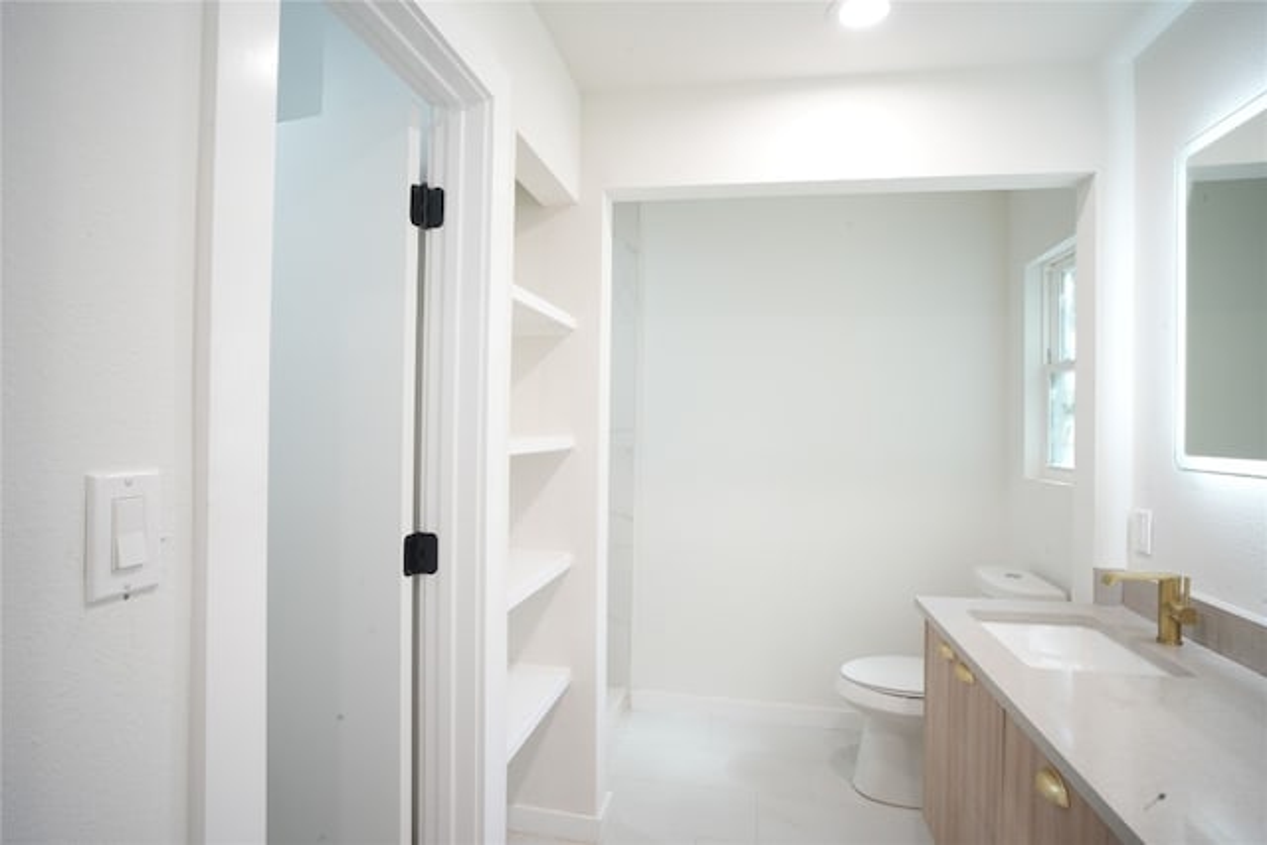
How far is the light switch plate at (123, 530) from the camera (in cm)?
62.1
